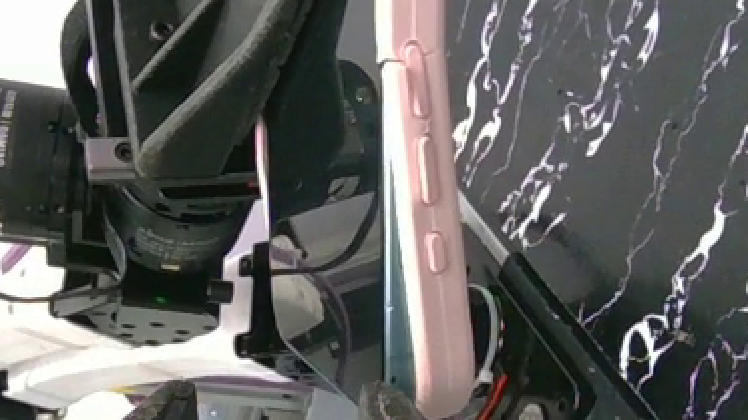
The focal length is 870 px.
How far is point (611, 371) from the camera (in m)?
0.414
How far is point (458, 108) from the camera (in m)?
0.607
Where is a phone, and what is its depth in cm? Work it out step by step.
Pixel: (418, 152)
Edges: (383, 118), (449, 115)
Apparent span = sqrt((449 - 383)^2 + (118 - 115)^2) = 66 px
Real span ≈ 1.1 cm
Distance = focal length * real span / apparent span = 870 * 1.1 / 66 = 14.5 cm
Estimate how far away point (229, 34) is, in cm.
19.1
